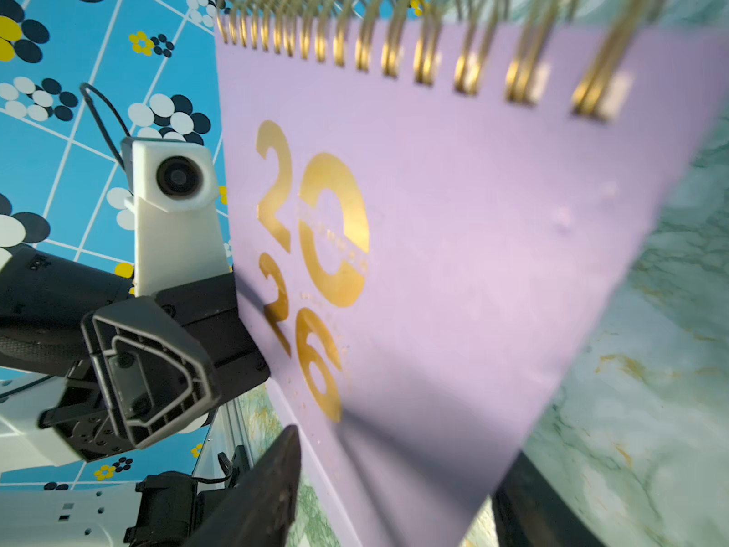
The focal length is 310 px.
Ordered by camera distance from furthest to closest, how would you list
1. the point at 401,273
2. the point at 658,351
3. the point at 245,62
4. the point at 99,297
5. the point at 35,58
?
the point at 35,58
the point at 99,297
the point at 658,351
the point at 245,62
the point at 401,273

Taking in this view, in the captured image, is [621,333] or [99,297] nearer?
[621,333]

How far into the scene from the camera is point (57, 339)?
0.679ft

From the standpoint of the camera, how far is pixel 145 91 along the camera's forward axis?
544 millimetres

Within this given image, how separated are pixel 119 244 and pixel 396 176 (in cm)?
69.6

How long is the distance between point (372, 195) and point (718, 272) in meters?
0.187

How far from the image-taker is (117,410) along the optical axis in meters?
0.153

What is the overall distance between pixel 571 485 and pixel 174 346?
0.206 meters

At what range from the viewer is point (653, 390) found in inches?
5.72

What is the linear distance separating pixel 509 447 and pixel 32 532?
0.509 m

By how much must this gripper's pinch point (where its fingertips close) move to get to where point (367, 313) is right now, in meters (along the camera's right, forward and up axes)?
(-0.006, -0.018, 0.039)

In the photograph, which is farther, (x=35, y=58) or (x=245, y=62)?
(x=35, y=58)

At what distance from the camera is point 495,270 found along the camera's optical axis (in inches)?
1.85

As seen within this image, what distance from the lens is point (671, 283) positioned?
0.150 metres

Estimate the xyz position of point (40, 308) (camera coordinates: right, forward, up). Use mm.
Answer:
(-196, 200, -20)

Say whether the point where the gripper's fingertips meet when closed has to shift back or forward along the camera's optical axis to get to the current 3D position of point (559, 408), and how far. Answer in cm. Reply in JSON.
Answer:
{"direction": "forward", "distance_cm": 8.0}

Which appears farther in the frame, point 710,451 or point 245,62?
point 710,451

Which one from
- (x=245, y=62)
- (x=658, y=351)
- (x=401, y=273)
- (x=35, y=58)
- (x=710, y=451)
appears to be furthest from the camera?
(x=35, y=58)

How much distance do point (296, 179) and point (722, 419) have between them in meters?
0.200

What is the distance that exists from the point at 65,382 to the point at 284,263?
22.8 cm

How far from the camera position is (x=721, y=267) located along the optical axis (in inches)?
5.38

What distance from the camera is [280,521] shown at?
81 mm

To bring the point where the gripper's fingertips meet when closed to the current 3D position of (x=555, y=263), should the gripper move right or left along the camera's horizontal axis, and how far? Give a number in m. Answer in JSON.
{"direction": "right", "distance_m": 0.020}

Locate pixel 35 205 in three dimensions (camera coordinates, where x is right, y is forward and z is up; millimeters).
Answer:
(-524, 525, 102)

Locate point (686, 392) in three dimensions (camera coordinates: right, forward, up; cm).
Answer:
(15.3, 13.6, -5.3)

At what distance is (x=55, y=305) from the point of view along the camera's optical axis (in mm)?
205

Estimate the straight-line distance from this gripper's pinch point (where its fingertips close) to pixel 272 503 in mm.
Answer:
35
